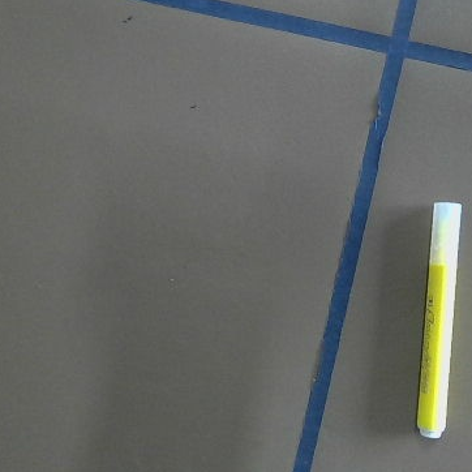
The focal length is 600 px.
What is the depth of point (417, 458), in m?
0.353
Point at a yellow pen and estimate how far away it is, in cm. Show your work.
Location: (447, 211)
Endpoints: (430, 437), (447, 202)
Size in pixels = √((447 − 430)² + (437 − 202)²) = 236 px
Real size ≈ 13.4 cm
Distance from the camera = focal length × real size / size in pixels = 600 × 13.4 / 236 = 34.1 cm
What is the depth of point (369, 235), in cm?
35.5
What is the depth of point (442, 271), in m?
0.342
